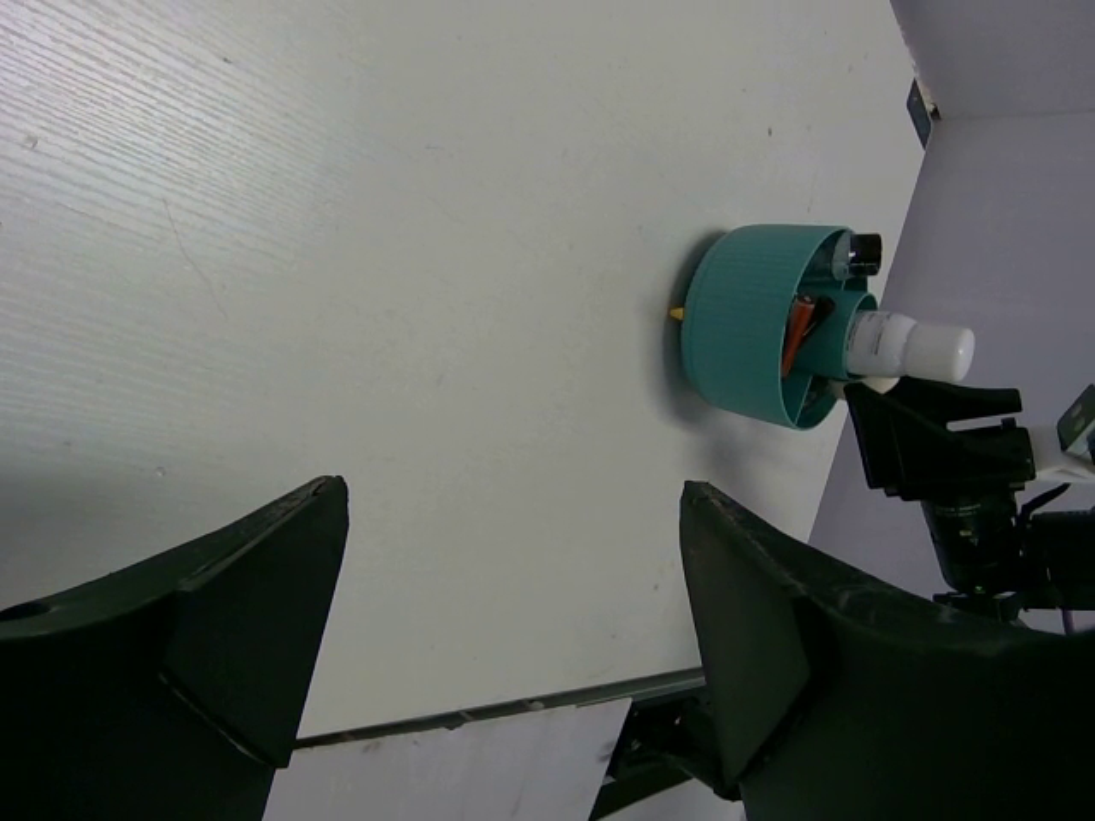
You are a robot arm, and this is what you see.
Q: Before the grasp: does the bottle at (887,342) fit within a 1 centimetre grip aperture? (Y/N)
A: N
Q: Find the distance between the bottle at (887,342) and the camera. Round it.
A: Close to 44 centimetres.
